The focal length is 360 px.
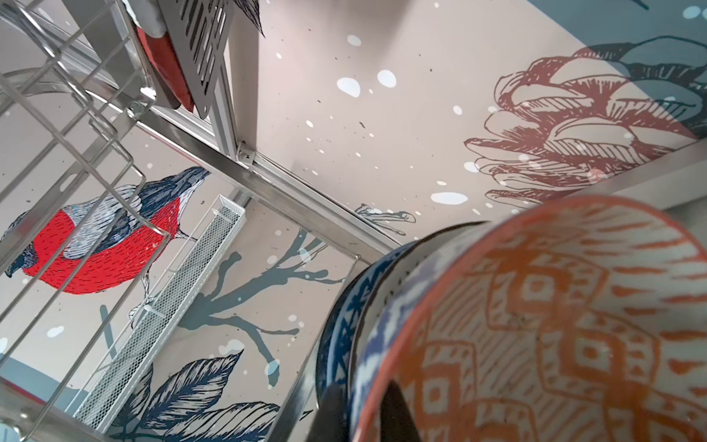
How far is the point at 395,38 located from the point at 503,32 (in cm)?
10.3

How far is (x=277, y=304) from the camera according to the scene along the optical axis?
2.350ft

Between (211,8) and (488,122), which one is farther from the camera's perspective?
(488,122)

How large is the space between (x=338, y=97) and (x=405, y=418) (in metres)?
0.421

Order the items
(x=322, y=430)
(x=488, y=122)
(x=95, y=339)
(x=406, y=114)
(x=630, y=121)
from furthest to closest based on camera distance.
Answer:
1. (x=95, y=339)
2. (x=406, y=114)
3. (x=488, y=122)
4. (x=630, y=121)
5. (x=322, y=430)

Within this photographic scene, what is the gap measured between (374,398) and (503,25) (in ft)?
0.942

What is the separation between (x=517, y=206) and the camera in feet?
1.433

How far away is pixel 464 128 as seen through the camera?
0.382m

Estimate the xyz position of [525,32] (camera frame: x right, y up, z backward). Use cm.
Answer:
(13.3, 13.6, -26.4)

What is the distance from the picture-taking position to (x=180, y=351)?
0.668 m

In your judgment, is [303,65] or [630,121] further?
[303,65]

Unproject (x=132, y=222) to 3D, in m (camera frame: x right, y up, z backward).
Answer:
(-0.417, 0.001, -0.694)

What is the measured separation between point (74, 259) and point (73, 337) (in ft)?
0.409

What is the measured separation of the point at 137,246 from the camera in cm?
68.8

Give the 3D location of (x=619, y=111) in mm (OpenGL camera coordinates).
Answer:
(208, 81, -271)

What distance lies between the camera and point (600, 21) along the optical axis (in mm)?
230

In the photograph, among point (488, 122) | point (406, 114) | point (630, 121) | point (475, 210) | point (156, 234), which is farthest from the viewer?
point (156, 234)

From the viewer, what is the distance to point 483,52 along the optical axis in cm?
29.7

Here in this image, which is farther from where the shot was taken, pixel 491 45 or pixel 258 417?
pixel 258 417

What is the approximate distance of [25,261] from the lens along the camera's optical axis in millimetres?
649

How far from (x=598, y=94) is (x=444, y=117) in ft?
0.482

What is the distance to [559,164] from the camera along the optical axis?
34.7 cm

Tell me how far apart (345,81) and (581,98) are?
0.248 metres
